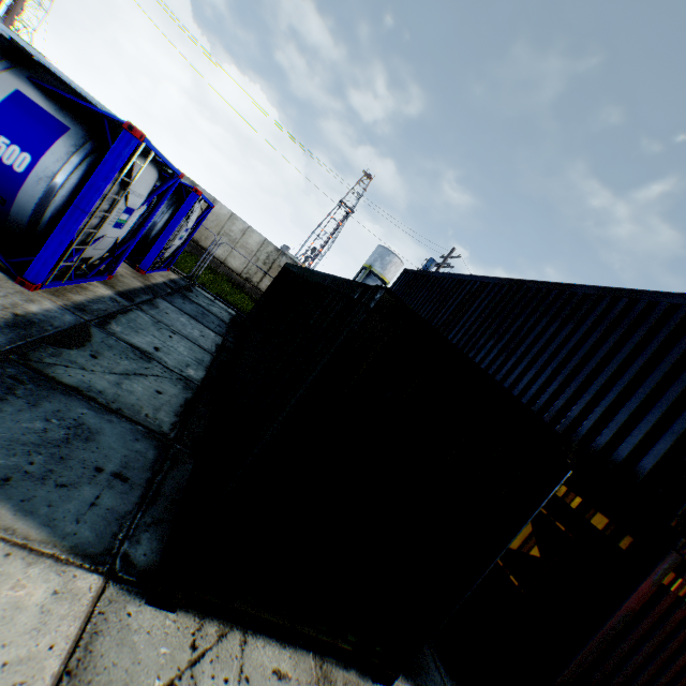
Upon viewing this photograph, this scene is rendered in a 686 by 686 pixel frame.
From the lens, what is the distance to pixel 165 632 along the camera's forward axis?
2.54m

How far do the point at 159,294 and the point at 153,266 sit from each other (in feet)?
6.96

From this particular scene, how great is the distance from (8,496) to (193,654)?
185 centimetres

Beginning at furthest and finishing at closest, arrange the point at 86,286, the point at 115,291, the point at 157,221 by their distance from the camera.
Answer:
the point at 157,221 > the point at 115,291 > the point at 86,286

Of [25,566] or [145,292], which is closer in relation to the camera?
[25,566]

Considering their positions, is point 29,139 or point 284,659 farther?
point 29,139

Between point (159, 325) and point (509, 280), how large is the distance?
844 centimetres

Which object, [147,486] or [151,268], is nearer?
[147,486]

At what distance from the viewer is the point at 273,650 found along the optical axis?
2.97 metres

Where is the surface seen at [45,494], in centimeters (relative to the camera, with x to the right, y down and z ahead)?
(-245, 125, 283)

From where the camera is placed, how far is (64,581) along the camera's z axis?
2402mm

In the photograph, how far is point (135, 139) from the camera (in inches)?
205

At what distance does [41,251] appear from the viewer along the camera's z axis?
208 inches

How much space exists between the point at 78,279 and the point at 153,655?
6715mm

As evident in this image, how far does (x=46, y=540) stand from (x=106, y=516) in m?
0.49

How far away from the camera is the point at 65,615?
7.36ft

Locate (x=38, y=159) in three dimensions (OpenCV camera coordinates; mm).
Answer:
(-4470, -2694, 5027)

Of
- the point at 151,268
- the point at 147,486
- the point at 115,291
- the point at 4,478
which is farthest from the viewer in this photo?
the point at 151,268

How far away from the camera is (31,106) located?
4.98 m

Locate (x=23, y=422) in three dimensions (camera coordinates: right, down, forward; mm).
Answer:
(-3046, 760, 3266)

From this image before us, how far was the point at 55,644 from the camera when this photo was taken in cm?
209

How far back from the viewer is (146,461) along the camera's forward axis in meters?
3.88

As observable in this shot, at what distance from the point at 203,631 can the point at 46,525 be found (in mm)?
1468
